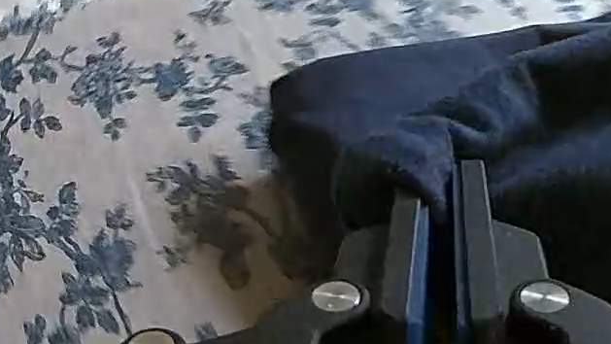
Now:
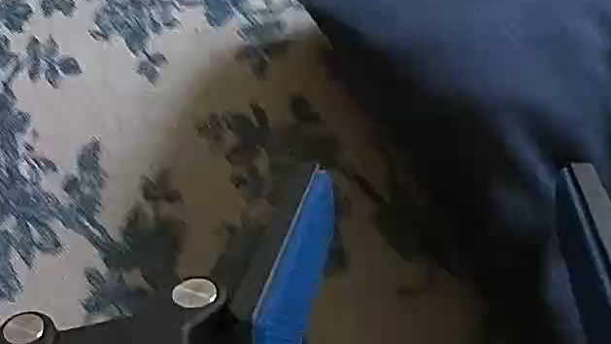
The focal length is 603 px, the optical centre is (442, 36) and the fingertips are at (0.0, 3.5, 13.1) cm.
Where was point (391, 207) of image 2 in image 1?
[284, 241]
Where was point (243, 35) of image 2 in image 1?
[184, 108]
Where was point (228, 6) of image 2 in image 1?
[174, 85]
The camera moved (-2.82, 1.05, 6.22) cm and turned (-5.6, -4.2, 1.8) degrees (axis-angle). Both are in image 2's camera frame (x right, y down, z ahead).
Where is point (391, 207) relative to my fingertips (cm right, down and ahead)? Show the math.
Same point in image 1: (284, 241)
Lens distortion: too large to triangulate
Estimated depth ≈ 16.4 cm
Right of the camera = (x - centre x) * depth / focal length = (391 - 442) * 16.4 / 603 = -1.4 cm
Down from the camera = (y - centre y) * depth / focal length = (207 - 36) * 16.4 / 603 = 4.7 cm
Offset = (right, down, depth) - fingertips = (-1.4, 4.7, 16.4) - (0.0, 3.5, 13.1) = (-1.4, 1.2, 3.3) cm
Would closing now pinch that exact spot? no
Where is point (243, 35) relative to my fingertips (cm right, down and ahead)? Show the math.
Same point in image 1: (184, 108)
Lens distortion: too large to triangulate
Estimated depth ≈ 19.3 cm
Right of the camera ≈ -6.6 cm
Down from the camera ≈ 0.0 cm
Offset = (right, down, depth) - fingertips = (-6.6, 0.0, 19.3) - (0.0, 3.5, 13.1) = (-6.6, -3.5, 6.2) cm
Would closing now pinch that exact spot? no
